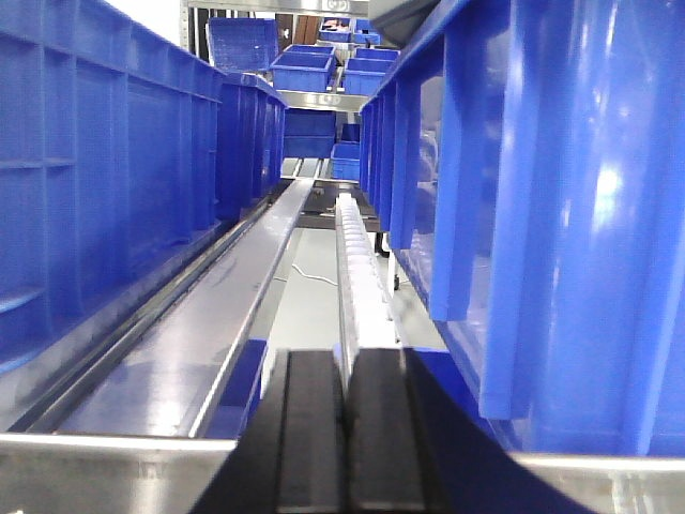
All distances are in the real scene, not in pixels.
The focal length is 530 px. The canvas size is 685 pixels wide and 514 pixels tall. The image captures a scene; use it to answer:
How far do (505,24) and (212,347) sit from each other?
0.650ft

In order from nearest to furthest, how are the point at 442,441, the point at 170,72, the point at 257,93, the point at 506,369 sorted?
the point at 442,441
the point at 506,369
the point at 170,72
the point at 257,93

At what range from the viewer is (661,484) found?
0.17 metres

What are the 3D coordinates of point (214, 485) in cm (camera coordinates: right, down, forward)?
(-1.6, 3.1, 6.8)

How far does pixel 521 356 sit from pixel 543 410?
0.069ft

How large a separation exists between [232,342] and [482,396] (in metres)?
0.13

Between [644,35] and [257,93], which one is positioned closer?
[644,35]

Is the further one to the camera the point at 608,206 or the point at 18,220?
the point at 18,220

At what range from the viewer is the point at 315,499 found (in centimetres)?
6.8

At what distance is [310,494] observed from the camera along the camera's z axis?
0.225 feet

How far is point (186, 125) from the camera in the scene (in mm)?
437

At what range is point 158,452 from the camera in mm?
181

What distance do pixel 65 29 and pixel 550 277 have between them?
0.23m

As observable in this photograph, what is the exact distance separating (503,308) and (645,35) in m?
0.10

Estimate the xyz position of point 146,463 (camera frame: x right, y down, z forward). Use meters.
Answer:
(-0.066, 0.075, 0.181)

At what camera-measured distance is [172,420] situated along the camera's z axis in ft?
0.68

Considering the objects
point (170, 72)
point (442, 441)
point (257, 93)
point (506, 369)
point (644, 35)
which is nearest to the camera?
point (442, 441)

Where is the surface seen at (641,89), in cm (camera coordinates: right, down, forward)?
(8.7, -4.4, 15.5)

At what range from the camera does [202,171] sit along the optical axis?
48.9 cm

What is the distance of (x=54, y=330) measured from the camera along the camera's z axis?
0.838 feet

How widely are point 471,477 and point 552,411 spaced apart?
133mm

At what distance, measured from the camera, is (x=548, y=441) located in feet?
0.60

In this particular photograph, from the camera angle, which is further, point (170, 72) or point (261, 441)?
point (170, 72)
